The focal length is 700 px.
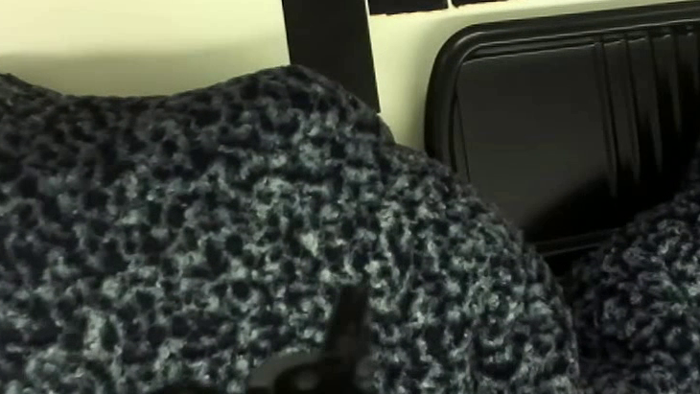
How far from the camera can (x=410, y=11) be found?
1.435ft

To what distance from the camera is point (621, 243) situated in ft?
1.22

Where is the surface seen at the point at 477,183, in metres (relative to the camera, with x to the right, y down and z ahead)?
(0.080, -0.008, 0.436)

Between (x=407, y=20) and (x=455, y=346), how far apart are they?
0.21 m

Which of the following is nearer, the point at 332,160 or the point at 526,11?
the point at 332,160

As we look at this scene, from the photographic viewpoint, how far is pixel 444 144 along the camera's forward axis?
1.330ft

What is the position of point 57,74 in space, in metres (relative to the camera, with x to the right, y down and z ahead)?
(-0.163, -0.068, 0.416)

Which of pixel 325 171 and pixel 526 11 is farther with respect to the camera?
pixel 526 11

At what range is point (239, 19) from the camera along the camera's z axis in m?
0.43

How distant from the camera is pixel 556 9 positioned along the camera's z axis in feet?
1.47

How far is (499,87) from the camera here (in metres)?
0.44

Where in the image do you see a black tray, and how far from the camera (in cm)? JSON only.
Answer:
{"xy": [551, 131], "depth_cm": 44.3}

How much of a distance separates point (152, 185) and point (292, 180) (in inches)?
2.34

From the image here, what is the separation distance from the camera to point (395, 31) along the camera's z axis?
0.44 meters

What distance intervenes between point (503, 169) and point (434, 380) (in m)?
0.17

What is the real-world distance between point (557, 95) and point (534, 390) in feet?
0.68

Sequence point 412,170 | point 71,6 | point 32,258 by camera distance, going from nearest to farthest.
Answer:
point 32,258
point 412,170
point 71,6

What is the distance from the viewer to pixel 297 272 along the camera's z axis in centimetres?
32.1
